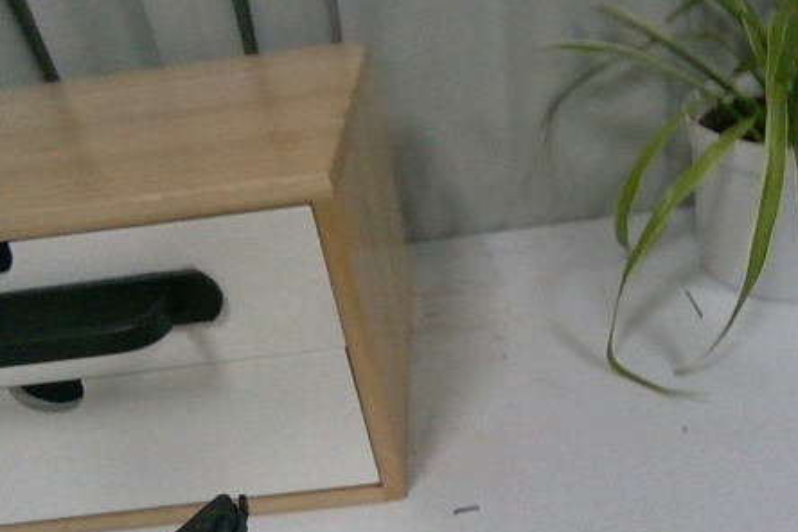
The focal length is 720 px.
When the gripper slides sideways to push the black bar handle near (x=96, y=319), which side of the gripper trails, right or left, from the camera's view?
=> Right
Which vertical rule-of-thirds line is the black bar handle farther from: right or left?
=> Right
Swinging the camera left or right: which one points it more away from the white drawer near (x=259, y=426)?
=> Right
